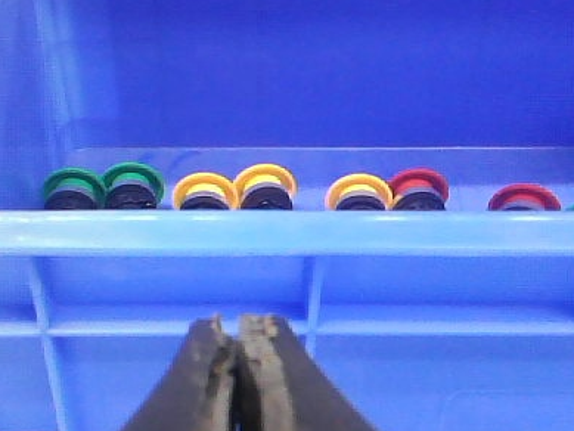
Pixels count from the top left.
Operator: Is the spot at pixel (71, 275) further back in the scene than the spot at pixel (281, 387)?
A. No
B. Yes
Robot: B
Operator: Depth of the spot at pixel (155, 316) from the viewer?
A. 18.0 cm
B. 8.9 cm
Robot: A
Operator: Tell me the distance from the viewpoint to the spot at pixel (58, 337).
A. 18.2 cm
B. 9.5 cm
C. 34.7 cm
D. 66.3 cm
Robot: A
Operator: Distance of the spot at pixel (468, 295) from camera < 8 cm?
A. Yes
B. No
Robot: B
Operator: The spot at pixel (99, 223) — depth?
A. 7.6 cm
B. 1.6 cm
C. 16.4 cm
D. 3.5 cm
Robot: C
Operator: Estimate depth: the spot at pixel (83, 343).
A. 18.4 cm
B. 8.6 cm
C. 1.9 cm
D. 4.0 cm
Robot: A
